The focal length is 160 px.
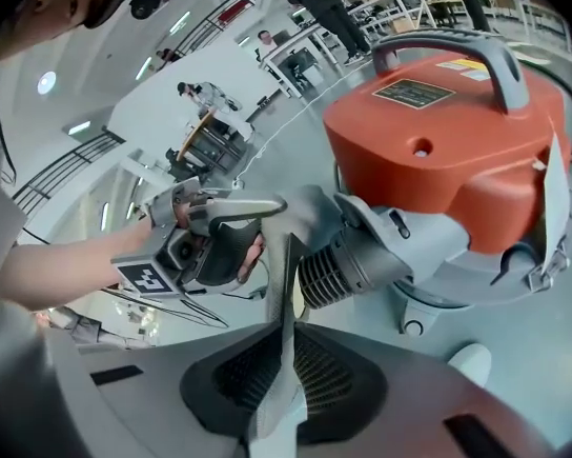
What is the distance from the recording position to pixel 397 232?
0.086 m

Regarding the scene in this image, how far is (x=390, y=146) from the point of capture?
0.236 feet

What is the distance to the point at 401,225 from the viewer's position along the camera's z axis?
0.287ft

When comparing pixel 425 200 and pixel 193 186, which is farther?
pixel 193 186

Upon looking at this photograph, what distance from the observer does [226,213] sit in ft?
0.520

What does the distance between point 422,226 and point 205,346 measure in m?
0.136

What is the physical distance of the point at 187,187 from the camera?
0.556ft

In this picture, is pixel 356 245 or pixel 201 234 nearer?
pixel 356 245

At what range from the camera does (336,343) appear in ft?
0.216

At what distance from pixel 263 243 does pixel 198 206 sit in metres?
0.079

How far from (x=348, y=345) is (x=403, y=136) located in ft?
0.368

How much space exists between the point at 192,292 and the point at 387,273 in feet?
0.561

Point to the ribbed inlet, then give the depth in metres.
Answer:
(344,270), 0.104 metres

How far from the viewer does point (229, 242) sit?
17.4 cm

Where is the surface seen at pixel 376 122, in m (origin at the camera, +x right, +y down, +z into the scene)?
(0.058, -0.069, 0.086)

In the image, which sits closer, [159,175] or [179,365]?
[179,365]

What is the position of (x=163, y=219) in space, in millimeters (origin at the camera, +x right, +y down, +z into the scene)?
(-117, -11, 132)

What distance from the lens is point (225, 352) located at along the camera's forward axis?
0.057 meters
